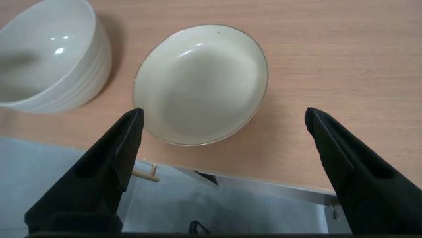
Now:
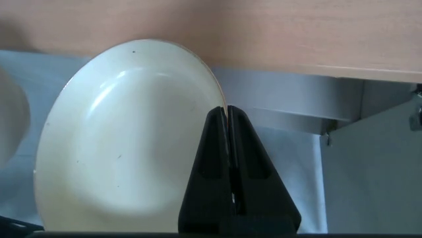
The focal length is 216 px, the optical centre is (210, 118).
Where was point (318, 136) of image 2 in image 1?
[322, 206]
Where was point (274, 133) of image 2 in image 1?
[278, 203]
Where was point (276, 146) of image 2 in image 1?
[281, 217]
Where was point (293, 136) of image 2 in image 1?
[297, 206]
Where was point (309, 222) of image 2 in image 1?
out of view
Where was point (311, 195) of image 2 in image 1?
out of view
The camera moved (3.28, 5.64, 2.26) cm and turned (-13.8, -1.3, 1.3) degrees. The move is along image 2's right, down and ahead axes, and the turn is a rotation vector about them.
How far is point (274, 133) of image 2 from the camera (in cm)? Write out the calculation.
In image 1: (278, 203)
Lens distortion: small
With the camera's turn undone = (278, 203) rotated by (13.8, 1.3, -1.3) degrees = (280, 146)
Parallax in y = 146 − 133 = 13 px
Pixels from centre = 146 − 118 = 28 px
Depth = (focal length × move down − pixels from centre × move ahead) ÷ parallax = (216 × 5.64 − 28 × 2.26) ÷ 13 = (1218.24 − 63.28) ÷ 13 = 1154.96 ÷ 13 = 88.8 cm
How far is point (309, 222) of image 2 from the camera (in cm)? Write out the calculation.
In image 1: out of view, so can't triangulate
Estimated depth ≈ 83.4 cm
